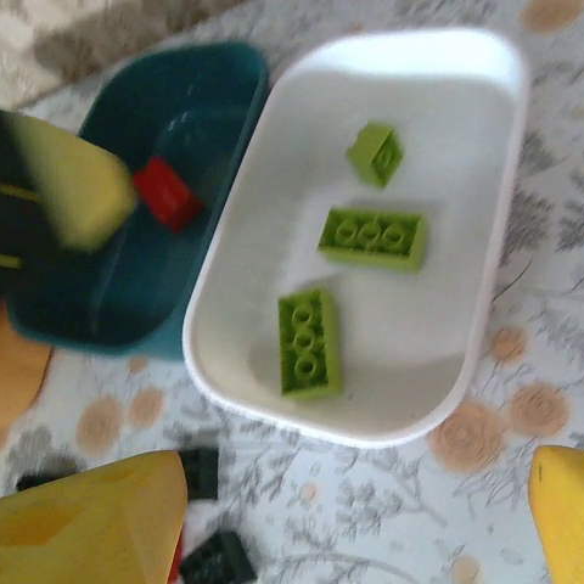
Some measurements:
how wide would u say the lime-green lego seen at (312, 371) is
roughly 3.6 centimetres
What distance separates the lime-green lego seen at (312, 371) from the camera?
The depth is 27.4 centimetres.
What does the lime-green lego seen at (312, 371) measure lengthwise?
Maybe 6.6 centimetres.
